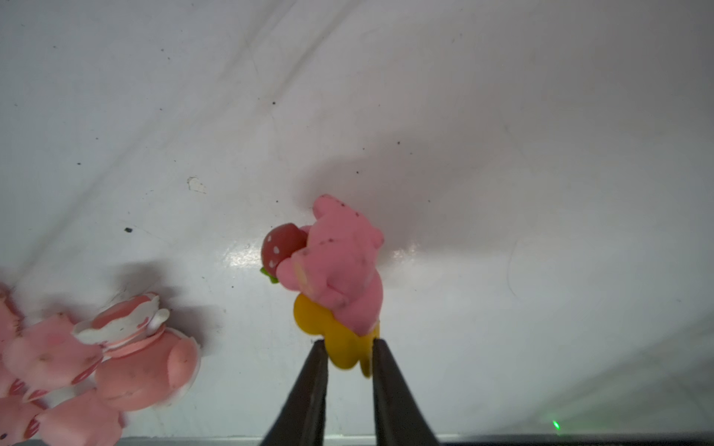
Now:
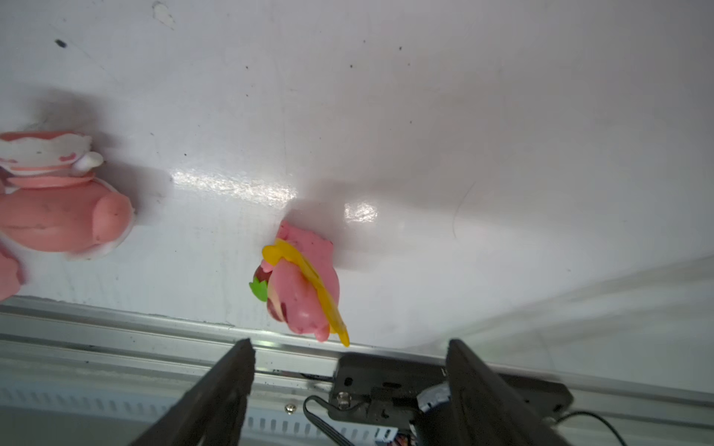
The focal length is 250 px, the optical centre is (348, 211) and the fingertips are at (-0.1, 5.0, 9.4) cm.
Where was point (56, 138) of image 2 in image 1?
[132, 312]
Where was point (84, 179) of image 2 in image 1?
[157, 334]
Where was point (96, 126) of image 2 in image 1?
[161, 283]
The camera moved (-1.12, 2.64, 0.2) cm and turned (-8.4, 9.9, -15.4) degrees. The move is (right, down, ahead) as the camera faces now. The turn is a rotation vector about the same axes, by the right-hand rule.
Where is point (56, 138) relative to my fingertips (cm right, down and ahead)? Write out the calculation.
In image 1: (132, 312)
Lens distortion: small, but non-square pixels can throw off triangulation
Depth ≈ 10.7 cm
Right of the camera ≈ -12.5 cm
Down from the camera ≈ -2.9 cm
From the fingertips = (right, down, depth) - fingertips = (-12.5, -2.9, 10.7) - (-0.1, 5.0, 9.4) = (-12.4, -7.9, 1.3) cm
Is that point where the fingertips would close? no
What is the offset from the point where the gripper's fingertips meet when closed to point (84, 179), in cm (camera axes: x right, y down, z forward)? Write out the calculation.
In image 1: (157, 334)
Lens distortion: small, but non-square pixels can throw off triangulation
Depth ≈ 12.1 cm
Right of the camera ≈ -12.8 cm
Down from the camera ≈ -1.4 cm
From the fingertips = (right, down, depth) - fingertips = (-12.8, -1.4, 12.1) - (-0.1, 5.0, 9.4) = (-12.7, -6.4, 2.7) cm
Is that point where the fingertips would close? no
